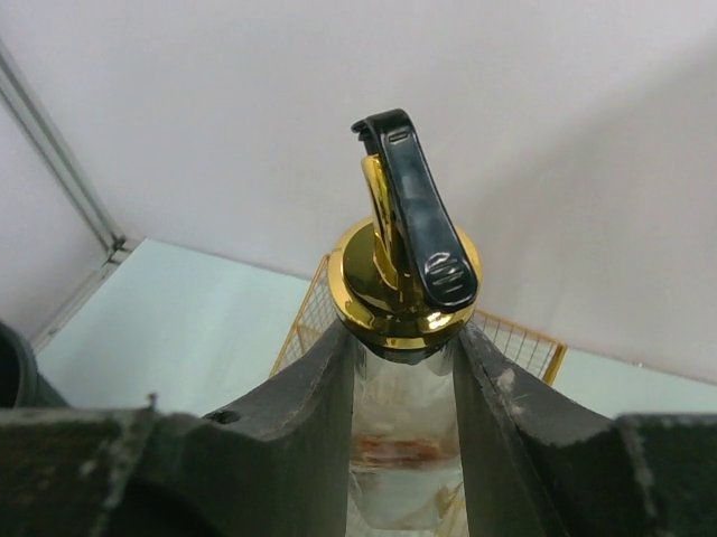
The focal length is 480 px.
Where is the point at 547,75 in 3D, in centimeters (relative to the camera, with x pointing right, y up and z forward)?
(17.2, 17.7, 42.4)

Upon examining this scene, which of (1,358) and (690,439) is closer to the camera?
(690,439)

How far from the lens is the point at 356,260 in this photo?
0.100 m

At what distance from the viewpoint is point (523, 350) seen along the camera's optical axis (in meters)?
0.683

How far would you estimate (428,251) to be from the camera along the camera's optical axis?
0.077 m

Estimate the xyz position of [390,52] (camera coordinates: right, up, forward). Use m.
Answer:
(0.032, 0.209, 0.464)

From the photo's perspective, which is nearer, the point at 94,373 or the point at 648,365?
the point at 648,365

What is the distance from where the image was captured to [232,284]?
2.650 feet

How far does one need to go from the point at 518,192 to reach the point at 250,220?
405 millimetres

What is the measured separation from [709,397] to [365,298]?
73.3cm

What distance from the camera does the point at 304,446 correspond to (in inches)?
2.85

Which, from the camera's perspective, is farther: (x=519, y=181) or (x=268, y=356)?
(x=268, y=356)

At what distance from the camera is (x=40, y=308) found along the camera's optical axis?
82.4 centimetres

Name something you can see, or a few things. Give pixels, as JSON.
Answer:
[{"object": "bottle", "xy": [407, 430]}]

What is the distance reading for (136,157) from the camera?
2.386 feet

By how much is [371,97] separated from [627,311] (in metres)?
0.422

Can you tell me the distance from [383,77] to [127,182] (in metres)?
0.487

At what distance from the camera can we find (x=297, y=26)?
0.482 meters
